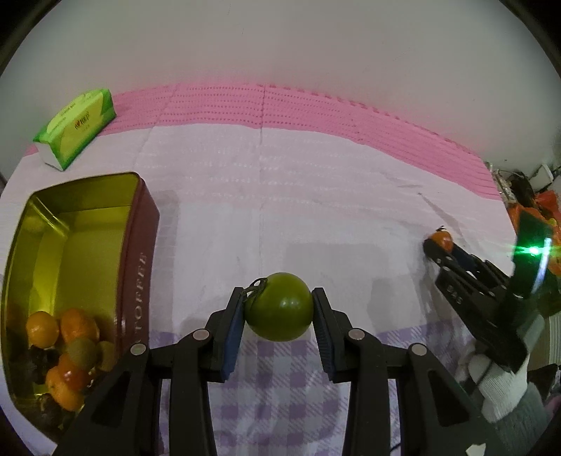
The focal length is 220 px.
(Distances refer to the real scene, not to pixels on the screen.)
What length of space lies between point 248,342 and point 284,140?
224 mm

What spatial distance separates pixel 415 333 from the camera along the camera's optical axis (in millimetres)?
159

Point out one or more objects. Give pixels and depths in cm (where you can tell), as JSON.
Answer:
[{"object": "green tomato", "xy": [279, 312], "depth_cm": 9.9}, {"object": "open maroon tin", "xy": [137, 253], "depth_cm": 13.0}, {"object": "green tissue pack", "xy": [79, 128]}, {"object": "cloth", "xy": [316, 210], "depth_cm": 20.7}]

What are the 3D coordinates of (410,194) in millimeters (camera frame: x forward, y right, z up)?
(242, 172, 58)

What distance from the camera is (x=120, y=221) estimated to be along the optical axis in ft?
0.542

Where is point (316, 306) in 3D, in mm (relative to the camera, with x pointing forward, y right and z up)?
(99, 18, -32)

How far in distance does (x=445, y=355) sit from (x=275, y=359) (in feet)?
0.610

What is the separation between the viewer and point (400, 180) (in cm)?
24.9

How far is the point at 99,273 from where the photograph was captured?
5.54 inches

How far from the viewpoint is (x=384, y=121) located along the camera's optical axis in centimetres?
32.6

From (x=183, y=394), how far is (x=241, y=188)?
0.606ft

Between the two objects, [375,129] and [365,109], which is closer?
[375,129]

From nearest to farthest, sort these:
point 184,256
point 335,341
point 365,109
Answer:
1. point 335,341
2. point 184,256
3. point 365,109

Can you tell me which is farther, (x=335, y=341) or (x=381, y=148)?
(x=381, y=148)

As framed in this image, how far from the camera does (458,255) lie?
0.619 feet

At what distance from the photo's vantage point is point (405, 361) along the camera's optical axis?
61mm

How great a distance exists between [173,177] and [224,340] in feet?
0.608

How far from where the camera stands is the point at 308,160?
9.34 inches
